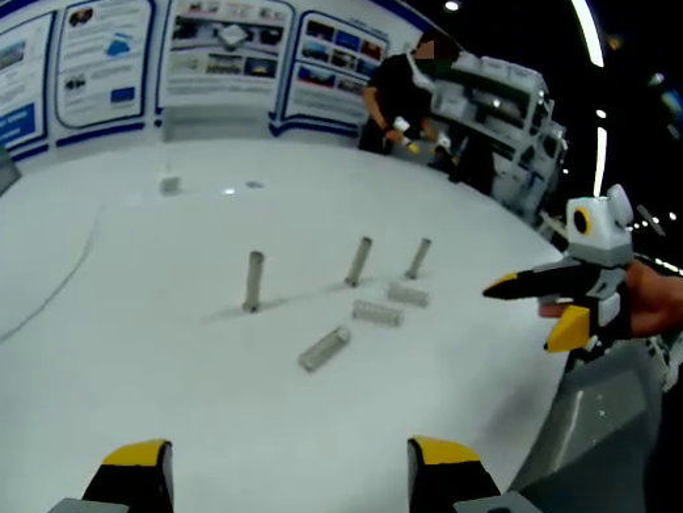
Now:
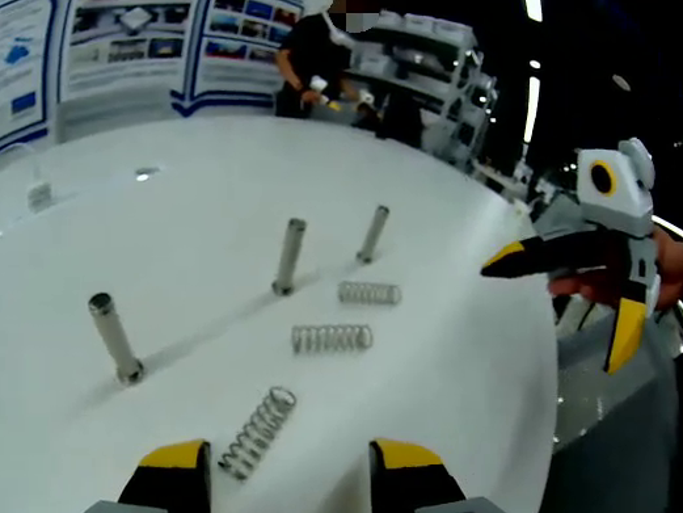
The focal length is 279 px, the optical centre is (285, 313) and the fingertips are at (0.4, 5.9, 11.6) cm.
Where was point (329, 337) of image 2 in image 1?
[377, 314]
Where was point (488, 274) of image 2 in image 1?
[489, 295]
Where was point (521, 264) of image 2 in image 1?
[516, 290]
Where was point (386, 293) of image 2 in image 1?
[421, 298]
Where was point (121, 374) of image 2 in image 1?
[245, 306]
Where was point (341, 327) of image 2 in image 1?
[386, 309]
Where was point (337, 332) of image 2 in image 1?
[383, 312]
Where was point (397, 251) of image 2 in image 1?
[438, 275]
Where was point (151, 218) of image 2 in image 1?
[263, 221]
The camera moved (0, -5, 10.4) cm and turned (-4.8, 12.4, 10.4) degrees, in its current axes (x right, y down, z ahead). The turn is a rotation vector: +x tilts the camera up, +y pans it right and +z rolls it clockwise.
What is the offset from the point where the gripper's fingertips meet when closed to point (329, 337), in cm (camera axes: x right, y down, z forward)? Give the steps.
In image 1: (377, 314)
Lens distortion: small
With the camera's turn undone = (377, 314) rotated by (4.8, -12.4, -10.4) degrees = (311, 280)
Parallax in y = 280 - 337 = -57 px
Pixels from centre = 280 - 313 = -33 px
Depth = (focal length × move down - pixels from centre × move ahead) / parallax = (279 × (-5) - (-33) × 10.4) / (-57) = (-1395 - (-343.2)) / (-57) = -1051.8 / (-57) = 18.5 cm
Right of the camera = (x - centre x) × depth / focal length = (329 - 285) × 18.5 / 279 = 2.9 cm
Down from the camera = (y - centre y) × depth / focal length = (337 - 313) × 18.5 / 279 = 1.6 cm
From the fingertips = (right, down, depth) - fingertips = (2.9, 1.6, 18.5) - (0.4, 5.9, 11.6) = (2.5, -4.3, 6.9) cm
Between the fingers? no
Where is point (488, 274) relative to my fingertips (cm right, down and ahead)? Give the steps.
In image 1: (489, 295)
Lens distortion: too large to triangulate
Estimated depth ≈ 18.0 cm
Right of the camera ≈ 16.4 cm
Down from the camera ≈ -3.1 cm
From the fingertips = (right, down, depth) - fingertips = (16.4, -3.1, 18.0) - (0.4, 5.9, 11.6) = (16.0, -9.0, 6.4) cm
Between the fingers? no
